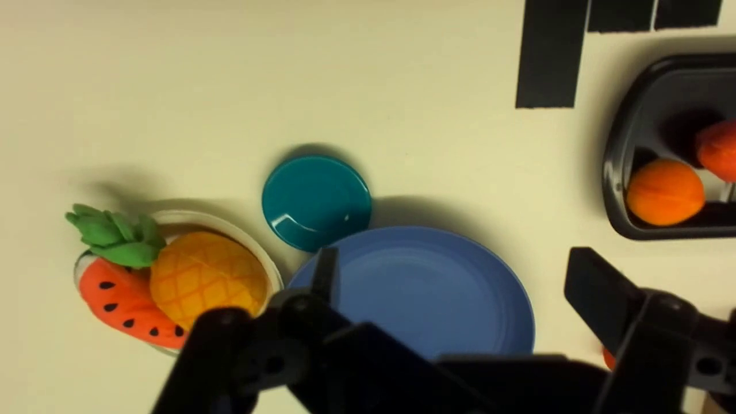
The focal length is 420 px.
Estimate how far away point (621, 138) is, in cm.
34.3
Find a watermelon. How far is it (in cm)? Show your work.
Pixel: (113, 286)
Opposite edges: (119, 330), (142, 275)
Size in pixels = sqrt((142 - 119)^2 + (330 - 275)^2) = 60 px
True size: about 5.5 cm
Depth = focal length * true size / size in pixels = 420 * 5.5 / 60 = 38.5 cm
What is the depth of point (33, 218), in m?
0.401
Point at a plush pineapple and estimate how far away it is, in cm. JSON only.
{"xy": [208, 273], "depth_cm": 34.0}
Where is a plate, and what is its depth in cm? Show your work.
Pixel: (315, 202)
Opposite edges: (266, 221), (362, 179)
Size in pixels = sqrt((362 - 266)^2 + (221 - 179)^2) = 105 px
True size: about 9.7 cm
Depth = focal length * true size / size in pixels = 420 * 9.7 / 105 = 38.8 cm
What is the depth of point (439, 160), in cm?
37.6
